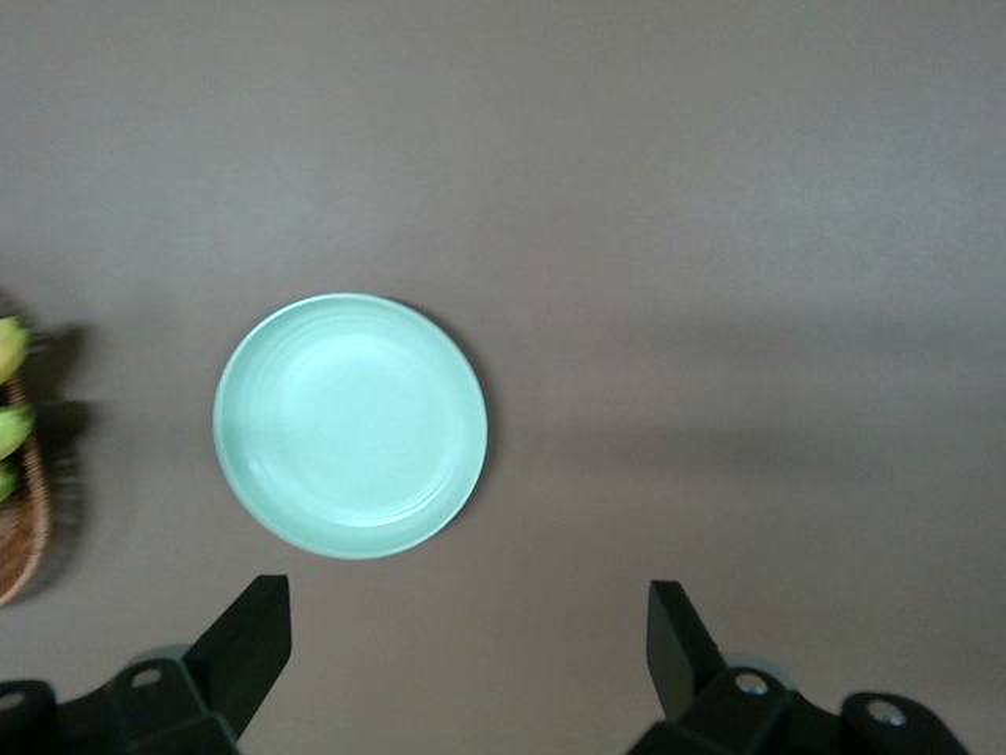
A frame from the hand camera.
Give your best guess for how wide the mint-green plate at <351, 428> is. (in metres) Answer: About 0.199 metres.
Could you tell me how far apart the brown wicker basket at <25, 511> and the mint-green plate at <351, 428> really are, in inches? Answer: About 10.3 inches.
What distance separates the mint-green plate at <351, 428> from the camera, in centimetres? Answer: About 46.4 centimetres.
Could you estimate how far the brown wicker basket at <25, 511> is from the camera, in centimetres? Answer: About 46.8 centimetres.
